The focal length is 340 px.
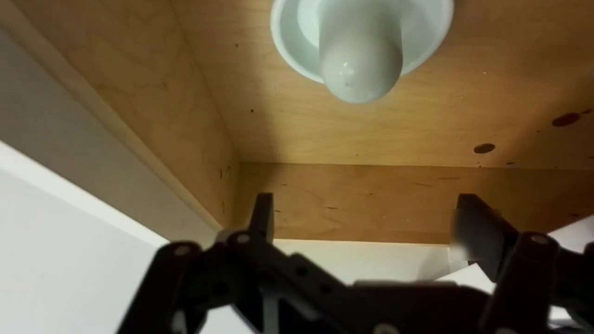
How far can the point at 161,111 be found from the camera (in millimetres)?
194

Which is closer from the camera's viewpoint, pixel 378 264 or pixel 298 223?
pixel 298 223

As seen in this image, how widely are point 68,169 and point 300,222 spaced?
0.265 meters

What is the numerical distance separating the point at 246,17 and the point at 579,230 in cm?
21.0

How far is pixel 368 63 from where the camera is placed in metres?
0.159

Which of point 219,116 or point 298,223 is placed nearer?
point 219,116

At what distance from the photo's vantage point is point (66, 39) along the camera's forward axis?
0.403 ft

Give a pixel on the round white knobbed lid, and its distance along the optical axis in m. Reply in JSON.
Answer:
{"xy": [359, 60], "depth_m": 0.159}

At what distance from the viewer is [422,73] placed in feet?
0.857

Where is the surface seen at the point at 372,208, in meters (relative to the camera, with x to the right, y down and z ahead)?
(0.082, 0.044, 0.382)

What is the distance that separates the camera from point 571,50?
235 millimetres

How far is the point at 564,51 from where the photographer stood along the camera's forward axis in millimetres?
235

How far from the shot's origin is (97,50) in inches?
5.54

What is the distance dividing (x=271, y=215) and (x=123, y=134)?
0.087 meters

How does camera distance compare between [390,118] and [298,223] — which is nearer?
[390,118]

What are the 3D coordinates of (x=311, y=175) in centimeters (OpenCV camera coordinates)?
(1.4, 0.8, 40.1)

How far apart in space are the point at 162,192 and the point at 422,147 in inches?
10.39

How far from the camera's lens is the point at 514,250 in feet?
0.337
